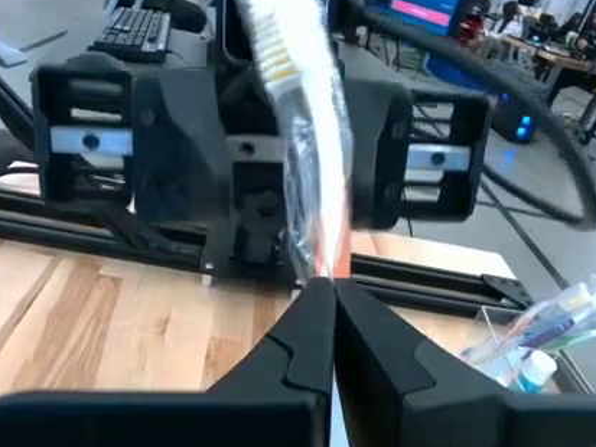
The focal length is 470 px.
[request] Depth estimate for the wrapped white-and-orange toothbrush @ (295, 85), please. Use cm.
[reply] Somewhere near 12.5 cm.
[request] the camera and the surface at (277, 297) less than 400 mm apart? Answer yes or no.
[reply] No
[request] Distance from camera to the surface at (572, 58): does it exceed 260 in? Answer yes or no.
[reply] No
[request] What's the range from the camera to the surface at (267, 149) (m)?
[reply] Close to 0.188 m.
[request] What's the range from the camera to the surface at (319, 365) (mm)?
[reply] It's roughly 66 mm from the lens.
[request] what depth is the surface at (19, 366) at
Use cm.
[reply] The camera is 39.7 cm from the surface at (19, 366).
